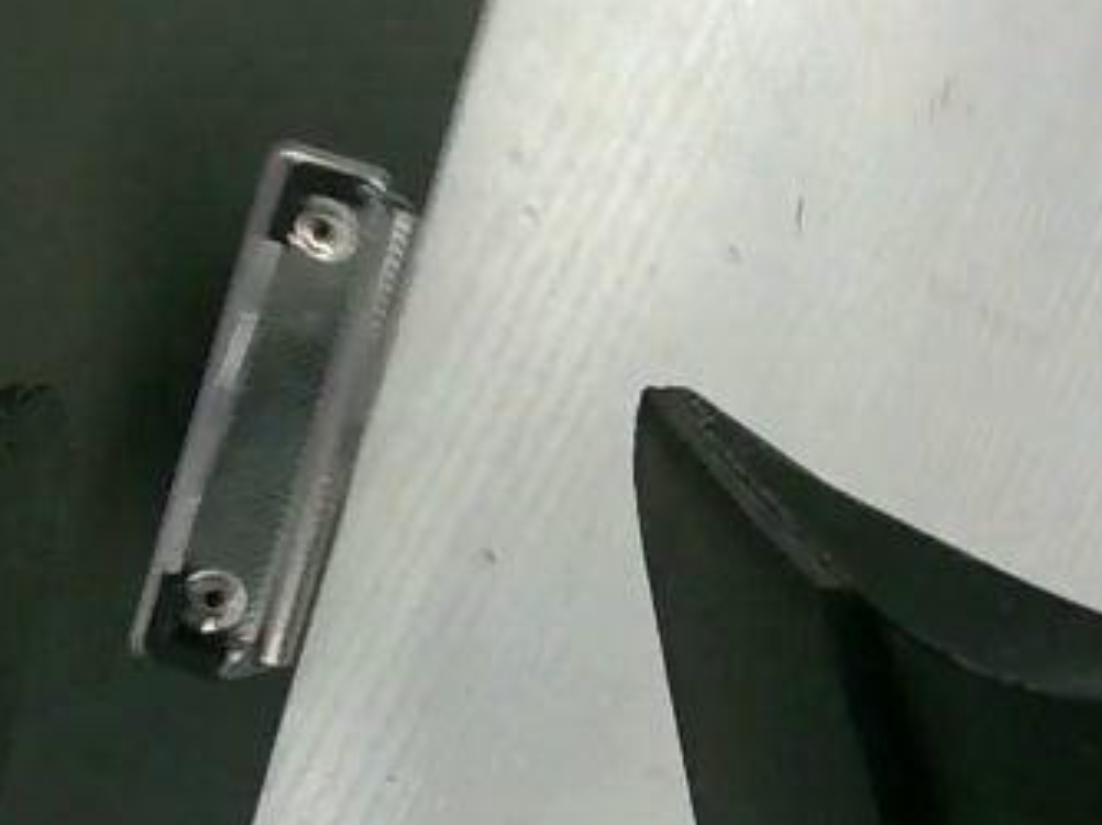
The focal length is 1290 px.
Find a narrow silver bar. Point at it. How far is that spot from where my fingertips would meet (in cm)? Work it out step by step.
Where the fingertips would meet: at (344, 417), depth ≈ 14.9 cm
Narrow silver bar: at (288, 397), depth ≈ 24.9 cm
Forward = object depth - fingertip depth = 24.9 - 14.9 = 10.0 cm
Right of the fingertips ≈ -1.5 cm
Down from the fingertips ≈ 0.7 cm
Straight-line distance = sqrt(forward^2 + right^2 + down^2) = sqrt(10.0^2 + (-1.5)^2 + 0.7^2) = 10.1 cm
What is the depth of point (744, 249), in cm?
26.2
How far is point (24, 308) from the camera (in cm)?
24.1
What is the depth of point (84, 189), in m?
0.24
